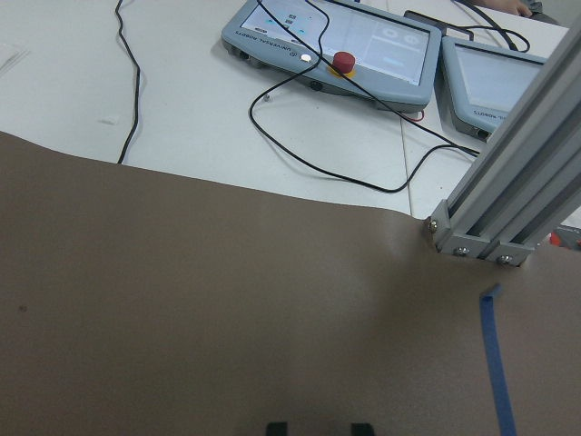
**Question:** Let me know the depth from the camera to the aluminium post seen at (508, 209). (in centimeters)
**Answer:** Roughly 26.5 cm.

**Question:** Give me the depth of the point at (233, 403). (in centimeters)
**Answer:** Roughly 22.0 cm.

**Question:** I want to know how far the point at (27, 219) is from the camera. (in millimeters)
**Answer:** Roughly 264 mm.

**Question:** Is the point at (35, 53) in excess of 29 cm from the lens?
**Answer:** Yes.

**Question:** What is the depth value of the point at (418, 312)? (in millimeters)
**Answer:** Roughly 274 mm.

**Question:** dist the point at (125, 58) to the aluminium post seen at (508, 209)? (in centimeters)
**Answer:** Roughly 49.2 cm.

